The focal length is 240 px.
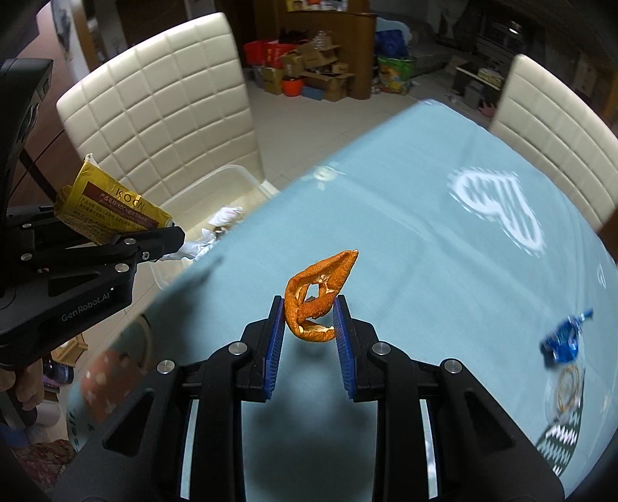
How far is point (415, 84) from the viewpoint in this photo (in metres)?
2.202

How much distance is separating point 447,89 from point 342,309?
11.528 feet

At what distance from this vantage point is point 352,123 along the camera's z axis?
5.410 feet

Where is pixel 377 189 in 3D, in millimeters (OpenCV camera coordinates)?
(74, -63, 246)

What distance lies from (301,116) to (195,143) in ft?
5.008

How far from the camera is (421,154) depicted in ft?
0.914

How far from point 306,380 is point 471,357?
14.0 cm

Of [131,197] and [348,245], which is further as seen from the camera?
[348,245]

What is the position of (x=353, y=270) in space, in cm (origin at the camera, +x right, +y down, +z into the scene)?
(3.8, 2.0, 20.0)

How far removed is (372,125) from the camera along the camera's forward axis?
64.41 inches

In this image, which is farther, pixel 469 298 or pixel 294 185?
pixel 294 185

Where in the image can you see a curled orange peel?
(317, 297)

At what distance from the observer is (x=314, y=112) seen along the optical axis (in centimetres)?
176.2

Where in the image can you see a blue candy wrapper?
(564, 336)

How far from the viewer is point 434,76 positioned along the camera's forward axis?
2488mm

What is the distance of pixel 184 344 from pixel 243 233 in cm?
11.9

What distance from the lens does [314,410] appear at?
0.473ft

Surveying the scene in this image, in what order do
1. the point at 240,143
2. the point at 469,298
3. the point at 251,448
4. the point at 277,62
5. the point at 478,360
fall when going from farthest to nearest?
the point at 277,62 → the point at 240,143 → the point at 469,298 → the point at 478,360 → the point at 251,448

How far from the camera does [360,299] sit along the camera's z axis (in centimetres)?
18.7
